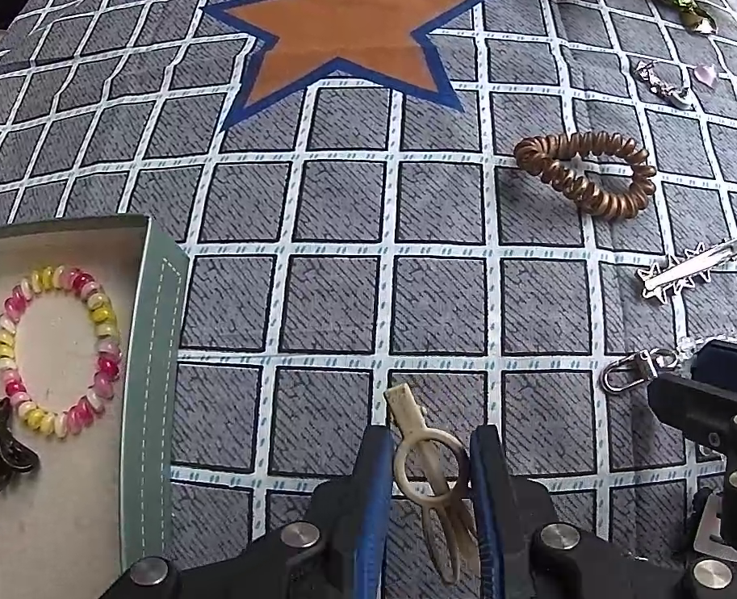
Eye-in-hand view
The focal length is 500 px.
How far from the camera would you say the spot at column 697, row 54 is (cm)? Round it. 22 centimetres
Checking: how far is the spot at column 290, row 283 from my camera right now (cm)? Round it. 18 centimetres
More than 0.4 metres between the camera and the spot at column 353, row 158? no
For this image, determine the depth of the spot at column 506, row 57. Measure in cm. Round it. 22 centimetres
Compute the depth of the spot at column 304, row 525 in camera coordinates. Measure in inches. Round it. 3 inches
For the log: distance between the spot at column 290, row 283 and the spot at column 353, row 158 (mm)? 60 millimetres
